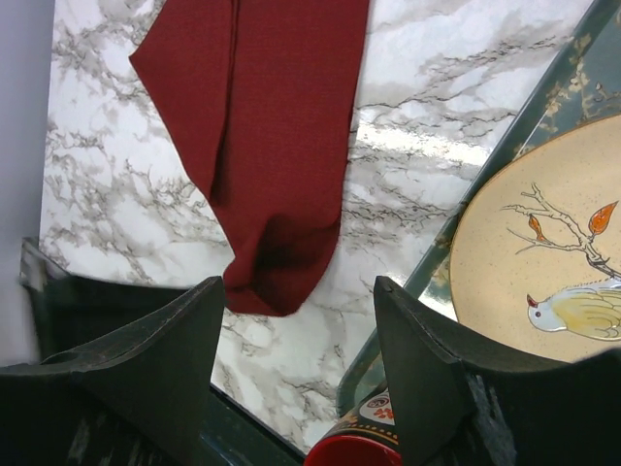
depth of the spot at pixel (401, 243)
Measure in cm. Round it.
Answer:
32
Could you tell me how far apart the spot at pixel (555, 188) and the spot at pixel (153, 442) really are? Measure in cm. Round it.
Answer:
25
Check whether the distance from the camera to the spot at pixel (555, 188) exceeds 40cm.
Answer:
no
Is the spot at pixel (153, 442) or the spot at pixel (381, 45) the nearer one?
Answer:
spot at pixel (153, 442)
